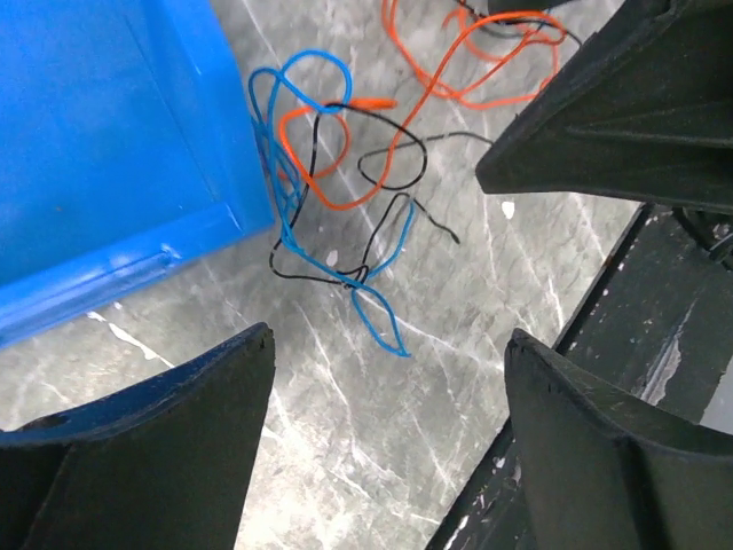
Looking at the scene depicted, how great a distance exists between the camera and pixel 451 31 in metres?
0.273

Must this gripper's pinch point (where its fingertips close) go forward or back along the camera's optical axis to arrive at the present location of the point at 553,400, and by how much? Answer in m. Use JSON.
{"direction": "back", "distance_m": 0.056}

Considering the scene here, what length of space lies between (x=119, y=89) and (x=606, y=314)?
0.936 ft

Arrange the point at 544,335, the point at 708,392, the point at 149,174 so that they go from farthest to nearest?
the point at 708,392 → the point at 544,335 → the point at 149,174

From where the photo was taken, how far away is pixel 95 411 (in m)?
0.086

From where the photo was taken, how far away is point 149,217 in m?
0.224

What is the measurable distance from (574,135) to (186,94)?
0.387 feet

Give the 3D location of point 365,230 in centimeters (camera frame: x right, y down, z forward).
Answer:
(0.0, -2.3, 25.5)

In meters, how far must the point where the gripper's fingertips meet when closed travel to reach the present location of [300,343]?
0.103

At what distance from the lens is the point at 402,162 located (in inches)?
10.31

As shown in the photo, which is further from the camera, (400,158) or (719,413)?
(719,413)

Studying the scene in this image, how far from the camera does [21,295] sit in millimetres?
165

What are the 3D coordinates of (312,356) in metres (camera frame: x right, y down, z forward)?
(-0.026, 0.040, 0.245)

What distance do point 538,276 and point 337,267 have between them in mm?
120

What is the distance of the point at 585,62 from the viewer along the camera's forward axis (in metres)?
0.114

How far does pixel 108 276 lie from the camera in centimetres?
17.3

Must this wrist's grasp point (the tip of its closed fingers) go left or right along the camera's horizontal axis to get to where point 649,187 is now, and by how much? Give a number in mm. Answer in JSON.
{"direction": "right", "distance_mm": 73}

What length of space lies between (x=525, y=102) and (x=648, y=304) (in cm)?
15.1

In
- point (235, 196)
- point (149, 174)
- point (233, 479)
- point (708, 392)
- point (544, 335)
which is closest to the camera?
point (233, 479)

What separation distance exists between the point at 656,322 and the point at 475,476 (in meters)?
0.155

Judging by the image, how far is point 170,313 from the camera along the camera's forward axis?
0.229m

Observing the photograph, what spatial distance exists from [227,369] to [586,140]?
11.0 centimetres

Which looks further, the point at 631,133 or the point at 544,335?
the point at 544,335

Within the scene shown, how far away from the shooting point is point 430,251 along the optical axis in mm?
264

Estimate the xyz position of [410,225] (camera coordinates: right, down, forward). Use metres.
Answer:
(0.024, -0.026, 0.262)

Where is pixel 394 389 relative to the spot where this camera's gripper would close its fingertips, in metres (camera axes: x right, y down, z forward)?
(0.008, 0.041, 0.107)

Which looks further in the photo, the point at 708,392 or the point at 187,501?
the point at 708,392
